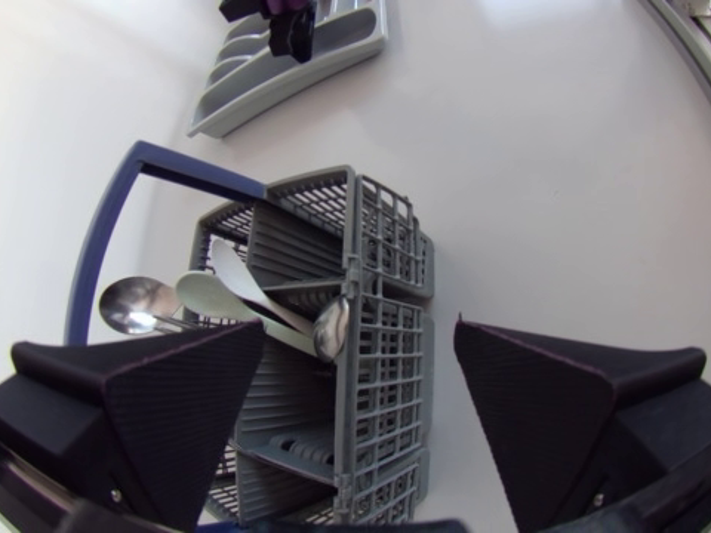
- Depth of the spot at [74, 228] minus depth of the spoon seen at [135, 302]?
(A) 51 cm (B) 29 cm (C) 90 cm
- B
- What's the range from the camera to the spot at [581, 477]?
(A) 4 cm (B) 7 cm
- A
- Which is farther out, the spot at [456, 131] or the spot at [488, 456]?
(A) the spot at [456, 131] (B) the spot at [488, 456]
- A
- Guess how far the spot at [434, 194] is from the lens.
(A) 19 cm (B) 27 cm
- B
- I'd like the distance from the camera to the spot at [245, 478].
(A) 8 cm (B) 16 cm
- B
